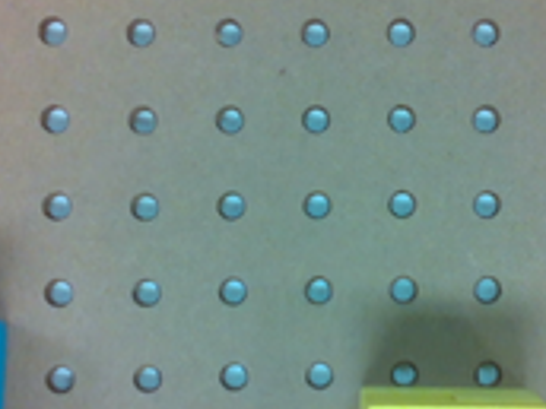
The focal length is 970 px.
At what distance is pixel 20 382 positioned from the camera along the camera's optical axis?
0.916 feet

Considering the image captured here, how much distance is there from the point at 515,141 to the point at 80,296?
0.433 feet

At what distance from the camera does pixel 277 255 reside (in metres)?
0.279

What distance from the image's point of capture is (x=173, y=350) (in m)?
0.278

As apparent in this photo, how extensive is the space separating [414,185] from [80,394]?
11.2 centimetres

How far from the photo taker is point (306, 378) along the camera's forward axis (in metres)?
0.277

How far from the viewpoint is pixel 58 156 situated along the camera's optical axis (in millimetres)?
282

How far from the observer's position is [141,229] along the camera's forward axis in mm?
280

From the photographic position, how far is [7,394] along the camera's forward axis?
0.916ft

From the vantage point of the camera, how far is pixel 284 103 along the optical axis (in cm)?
28.1

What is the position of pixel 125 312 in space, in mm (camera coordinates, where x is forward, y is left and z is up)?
(279, 42, -31)

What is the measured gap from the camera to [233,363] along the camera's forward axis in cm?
27.8

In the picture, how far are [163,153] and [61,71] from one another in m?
0.037

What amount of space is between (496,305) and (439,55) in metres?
0.074

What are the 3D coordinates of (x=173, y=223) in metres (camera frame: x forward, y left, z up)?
(0.280, 0.028, -0.005)

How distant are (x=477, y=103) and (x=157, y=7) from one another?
0.313ft

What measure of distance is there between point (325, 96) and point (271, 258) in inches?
1.93

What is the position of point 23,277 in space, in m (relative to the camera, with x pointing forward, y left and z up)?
(0.281, 0.070, -0.021)
